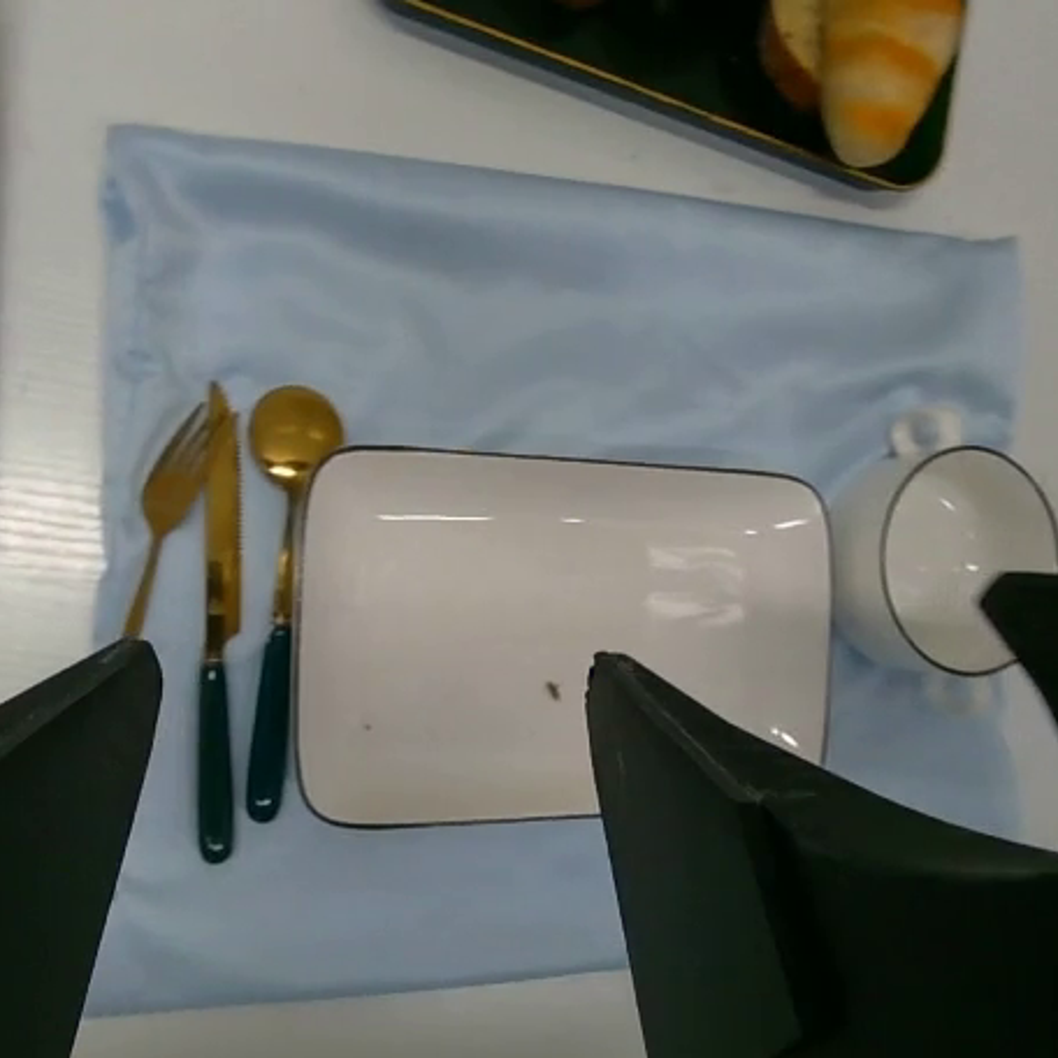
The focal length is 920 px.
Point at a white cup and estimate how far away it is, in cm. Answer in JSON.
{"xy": [947, 516], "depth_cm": 45.4}
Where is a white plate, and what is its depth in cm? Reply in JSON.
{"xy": [467, 581], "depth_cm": 39.1}
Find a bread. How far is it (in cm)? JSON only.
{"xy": [885, 47], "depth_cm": 40.6}
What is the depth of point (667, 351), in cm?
43.1
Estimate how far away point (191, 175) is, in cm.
36.4
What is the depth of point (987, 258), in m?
0.466
